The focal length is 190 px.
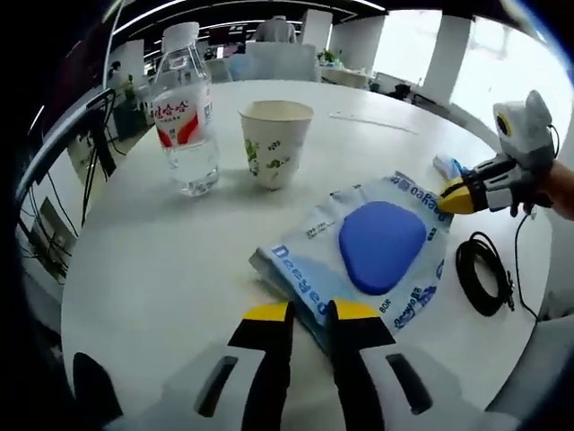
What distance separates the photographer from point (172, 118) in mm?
112

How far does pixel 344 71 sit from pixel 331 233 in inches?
135.61

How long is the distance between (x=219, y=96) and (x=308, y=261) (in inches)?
24.17

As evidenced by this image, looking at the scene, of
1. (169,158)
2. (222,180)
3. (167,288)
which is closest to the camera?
(167,288)

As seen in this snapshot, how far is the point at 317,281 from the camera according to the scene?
13.0 cm

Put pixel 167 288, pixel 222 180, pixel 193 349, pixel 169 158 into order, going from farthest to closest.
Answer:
pixel 222 180
pixel 169 158
pixel 167 288
pixel 193 349

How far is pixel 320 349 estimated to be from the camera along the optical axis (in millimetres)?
106

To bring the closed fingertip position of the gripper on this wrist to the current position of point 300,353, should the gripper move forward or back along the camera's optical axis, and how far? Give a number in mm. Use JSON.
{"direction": "back", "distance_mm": 21}

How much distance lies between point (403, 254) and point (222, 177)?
0.208 metres

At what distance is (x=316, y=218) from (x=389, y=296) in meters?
0.090

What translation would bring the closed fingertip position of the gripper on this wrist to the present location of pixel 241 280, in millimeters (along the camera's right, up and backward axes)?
(-45, 6, -8)

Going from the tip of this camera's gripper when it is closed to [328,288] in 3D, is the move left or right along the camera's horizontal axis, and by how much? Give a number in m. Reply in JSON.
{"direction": "right", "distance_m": 0.020}

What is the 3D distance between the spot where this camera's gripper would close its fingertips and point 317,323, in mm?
24

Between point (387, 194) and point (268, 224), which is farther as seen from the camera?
point (387, 194)

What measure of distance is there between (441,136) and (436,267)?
627mm

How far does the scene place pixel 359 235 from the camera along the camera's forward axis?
0.158 meters

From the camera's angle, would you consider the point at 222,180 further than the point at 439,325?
Yes

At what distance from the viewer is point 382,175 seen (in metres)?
0.247

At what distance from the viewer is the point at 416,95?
1.952 metres

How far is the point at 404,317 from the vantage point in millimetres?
119

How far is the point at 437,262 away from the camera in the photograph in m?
0.151

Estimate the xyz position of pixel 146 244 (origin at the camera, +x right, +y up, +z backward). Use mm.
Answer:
(-152, -23, -135)

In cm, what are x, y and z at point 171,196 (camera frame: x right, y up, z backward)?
(-15.3, 2.8, -17.8)

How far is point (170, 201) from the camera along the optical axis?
17.3cm

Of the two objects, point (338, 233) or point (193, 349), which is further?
point (338, 233)

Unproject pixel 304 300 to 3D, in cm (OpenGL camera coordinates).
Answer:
(0.0, -5.2, -11.8)

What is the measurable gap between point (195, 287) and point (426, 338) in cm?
19.0
